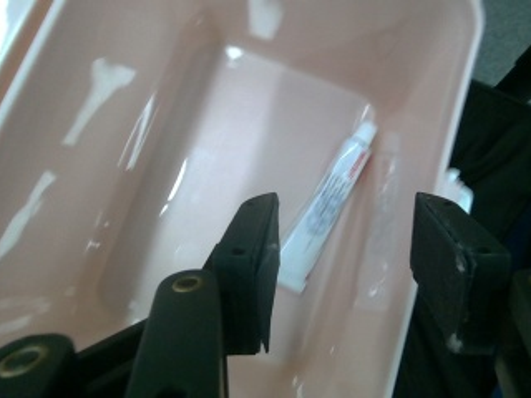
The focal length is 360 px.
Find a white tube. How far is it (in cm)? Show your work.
Pixel: (301, 251)
Opposite edges: (284, 286), (364, 122)
Span in pixels = sqrt((364 - 284)**2 + (286 - 122)**2) = 182 px
True span ~ 13.4 cm
Distance = focal length * true span / span in pixels = 360 * 13.4 / 182 = 26.5 cm
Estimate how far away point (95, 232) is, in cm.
22.4
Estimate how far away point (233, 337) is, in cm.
7.6
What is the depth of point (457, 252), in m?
0.075
